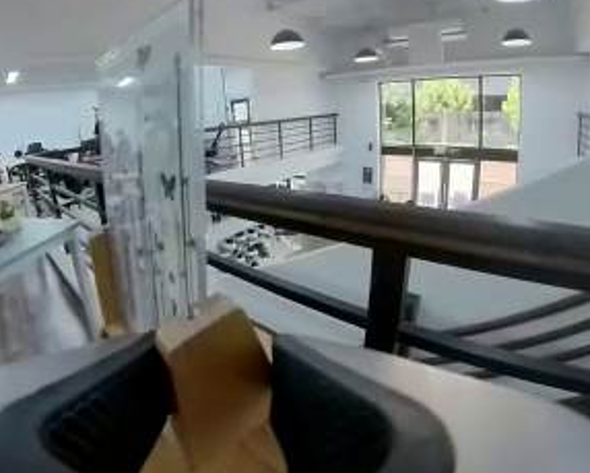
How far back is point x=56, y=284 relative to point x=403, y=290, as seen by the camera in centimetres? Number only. 156
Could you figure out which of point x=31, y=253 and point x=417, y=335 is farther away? point x=31, y=253
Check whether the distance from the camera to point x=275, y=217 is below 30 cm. no
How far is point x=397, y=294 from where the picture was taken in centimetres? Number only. 54
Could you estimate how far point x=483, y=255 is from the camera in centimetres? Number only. 42
